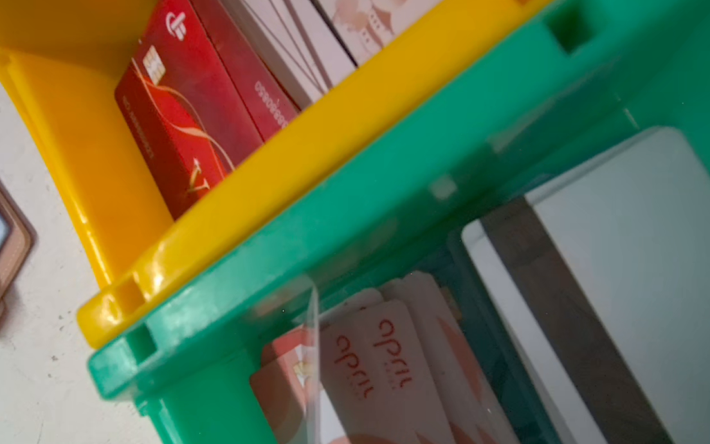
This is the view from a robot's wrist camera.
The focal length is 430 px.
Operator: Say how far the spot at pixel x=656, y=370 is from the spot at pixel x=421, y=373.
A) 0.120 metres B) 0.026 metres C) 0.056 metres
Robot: C)
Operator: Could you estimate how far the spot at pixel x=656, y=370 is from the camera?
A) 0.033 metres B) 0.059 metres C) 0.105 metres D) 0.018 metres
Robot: C)
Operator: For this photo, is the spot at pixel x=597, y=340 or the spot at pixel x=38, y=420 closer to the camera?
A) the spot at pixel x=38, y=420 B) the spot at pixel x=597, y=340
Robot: B)
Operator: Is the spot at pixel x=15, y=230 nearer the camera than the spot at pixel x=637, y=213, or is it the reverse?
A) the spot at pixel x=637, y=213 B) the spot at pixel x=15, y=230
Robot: A)
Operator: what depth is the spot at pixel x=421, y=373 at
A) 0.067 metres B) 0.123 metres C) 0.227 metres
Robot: B)
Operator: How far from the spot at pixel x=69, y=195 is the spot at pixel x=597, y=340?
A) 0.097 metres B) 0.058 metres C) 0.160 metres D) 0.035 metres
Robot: C)
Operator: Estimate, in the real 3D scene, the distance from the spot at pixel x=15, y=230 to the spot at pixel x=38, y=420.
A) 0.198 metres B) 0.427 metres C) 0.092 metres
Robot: C)
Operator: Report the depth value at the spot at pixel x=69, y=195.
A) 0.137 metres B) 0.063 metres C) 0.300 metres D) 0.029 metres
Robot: A)
